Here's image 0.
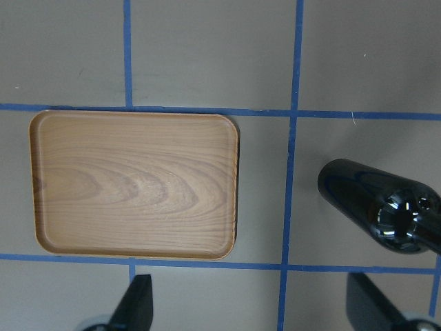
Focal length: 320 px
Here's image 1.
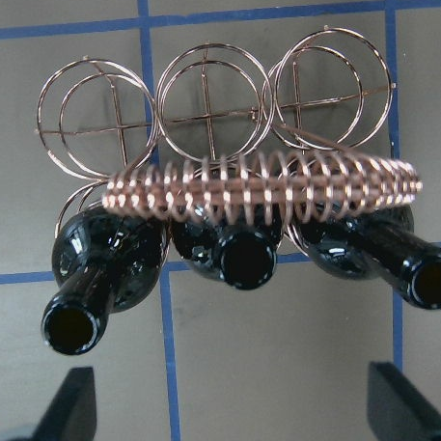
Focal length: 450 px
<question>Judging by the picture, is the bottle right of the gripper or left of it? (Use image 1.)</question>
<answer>left</answer>
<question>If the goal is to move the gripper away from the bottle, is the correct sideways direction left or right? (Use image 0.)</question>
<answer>left</answer>
